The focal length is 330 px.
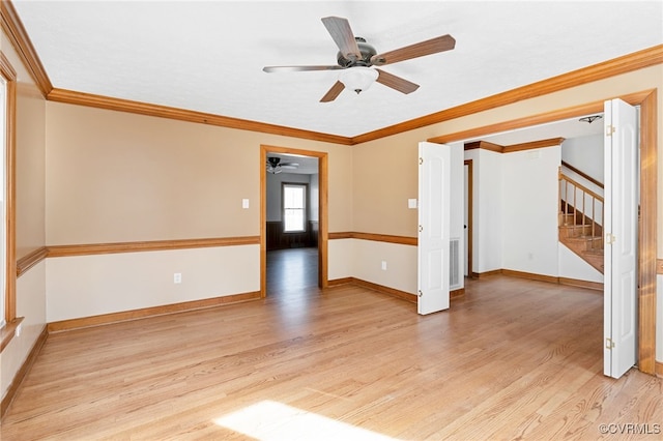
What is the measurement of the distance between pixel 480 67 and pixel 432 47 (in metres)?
1.06

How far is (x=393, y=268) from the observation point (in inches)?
190

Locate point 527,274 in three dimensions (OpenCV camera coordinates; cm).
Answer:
(360, 100, 603)

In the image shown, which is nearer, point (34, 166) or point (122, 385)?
point (122, 385)

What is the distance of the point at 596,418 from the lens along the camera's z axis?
1961 mm

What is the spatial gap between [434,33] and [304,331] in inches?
111

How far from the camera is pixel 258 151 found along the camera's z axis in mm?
4598

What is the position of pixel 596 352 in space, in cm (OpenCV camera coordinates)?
(229, 115, 285)

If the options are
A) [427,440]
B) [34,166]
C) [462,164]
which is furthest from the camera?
[462,164]

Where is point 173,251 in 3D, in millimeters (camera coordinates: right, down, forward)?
(-1914, 370, 3984)

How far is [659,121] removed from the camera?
244cm

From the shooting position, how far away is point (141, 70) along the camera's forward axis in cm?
282

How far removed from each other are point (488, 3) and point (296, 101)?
7.00 feet

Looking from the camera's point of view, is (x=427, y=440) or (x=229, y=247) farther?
(x=229, y=247)

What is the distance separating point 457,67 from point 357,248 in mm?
3329

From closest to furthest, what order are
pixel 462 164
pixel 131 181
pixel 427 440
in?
1. pixel 427 440
2. pixel 131 181
3. pixel 462 164

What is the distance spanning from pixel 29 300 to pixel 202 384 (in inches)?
65.1

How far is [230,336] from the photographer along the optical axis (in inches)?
127

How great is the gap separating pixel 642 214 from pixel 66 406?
4.24m

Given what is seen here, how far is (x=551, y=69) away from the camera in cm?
277

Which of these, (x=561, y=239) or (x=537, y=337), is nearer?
(x=537, y=337)

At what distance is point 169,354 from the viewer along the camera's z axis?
9.29 feet

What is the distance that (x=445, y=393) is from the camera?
2225mm
